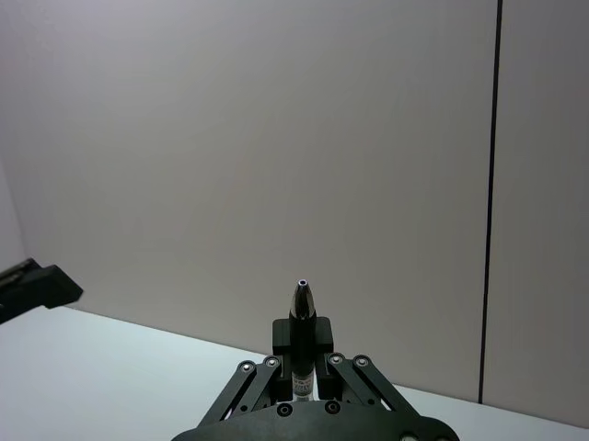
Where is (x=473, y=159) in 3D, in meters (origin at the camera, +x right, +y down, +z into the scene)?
(0.192, -0.065, 0.382)

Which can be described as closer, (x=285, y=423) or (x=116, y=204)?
(x=285, y=423)

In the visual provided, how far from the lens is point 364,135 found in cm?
42.7

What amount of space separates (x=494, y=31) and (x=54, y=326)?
0.852 m

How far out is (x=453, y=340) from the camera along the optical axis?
0.445 meters

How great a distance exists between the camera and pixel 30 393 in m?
0.536

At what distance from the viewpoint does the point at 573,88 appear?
0.329 meters

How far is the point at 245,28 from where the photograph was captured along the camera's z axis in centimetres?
45.5

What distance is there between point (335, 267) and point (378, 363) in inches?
5.83

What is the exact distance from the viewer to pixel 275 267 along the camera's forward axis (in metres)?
0.536

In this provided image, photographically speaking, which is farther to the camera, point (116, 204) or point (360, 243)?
point (116, 204)

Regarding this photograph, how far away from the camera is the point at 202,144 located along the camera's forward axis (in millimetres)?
534

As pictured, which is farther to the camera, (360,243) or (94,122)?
(94,122)

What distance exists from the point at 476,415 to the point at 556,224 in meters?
0.248

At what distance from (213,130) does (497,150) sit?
36.2 cm

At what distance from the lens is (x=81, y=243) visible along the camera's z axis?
73.1 cm

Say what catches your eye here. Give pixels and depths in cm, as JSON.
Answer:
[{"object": "pen", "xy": [302, 308], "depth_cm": 13.7}]

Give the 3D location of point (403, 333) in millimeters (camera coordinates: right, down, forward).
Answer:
(145, 147, 472)
